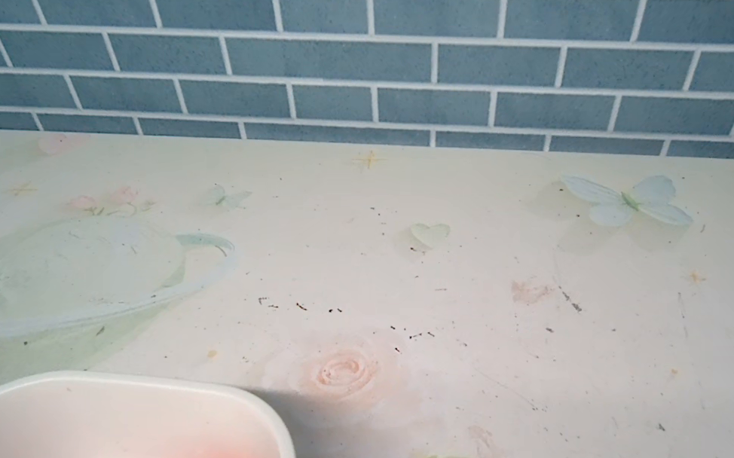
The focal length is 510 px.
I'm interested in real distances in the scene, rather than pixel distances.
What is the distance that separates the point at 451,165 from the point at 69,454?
1.313ft

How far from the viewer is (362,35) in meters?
0.552

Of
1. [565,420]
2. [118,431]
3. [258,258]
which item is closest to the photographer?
[118,431]

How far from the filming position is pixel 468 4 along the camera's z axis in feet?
1.700

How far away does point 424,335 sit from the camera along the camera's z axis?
13.48 inches

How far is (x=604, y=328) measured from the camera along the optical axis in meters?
0.338

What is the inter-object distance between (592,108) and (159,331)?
46.2cm

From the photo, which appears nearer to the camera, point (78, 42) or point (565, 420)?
point (565, 420)

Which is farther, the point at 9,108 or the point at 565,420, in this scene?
the point at 9,108

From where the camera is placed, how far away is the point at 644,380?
0.985ft

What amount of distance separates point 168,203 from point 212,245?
0.086m

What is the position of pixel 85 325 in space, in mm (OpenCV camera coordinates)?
(-197, 67, 369)

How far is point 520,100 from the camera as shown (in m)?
0.555

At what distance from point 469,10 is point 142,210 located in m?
0.353

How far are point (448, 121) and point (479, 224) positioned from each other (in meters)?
0.168

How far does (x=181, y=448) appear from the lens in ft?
0.833

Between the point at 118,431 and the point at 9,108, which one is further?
the point at 9,108

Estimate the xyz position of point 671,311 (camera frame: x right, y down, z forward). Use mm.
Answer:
(222, 56, 350)

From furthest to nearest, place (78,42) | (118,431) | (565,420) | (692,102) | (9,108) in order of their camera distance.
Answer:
(9,108) > (78,42) > (692,102) > (565,420) > (118,431)

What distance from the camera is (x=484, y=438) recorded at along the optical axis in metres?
0.274

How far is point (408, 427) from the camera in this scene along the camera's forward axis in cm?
28.3

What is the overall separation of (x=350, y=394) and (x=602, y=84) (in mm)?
409

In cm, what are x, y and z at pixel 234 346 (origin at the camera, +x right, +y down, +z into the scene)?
(-8.8, 7.6, 34.4)
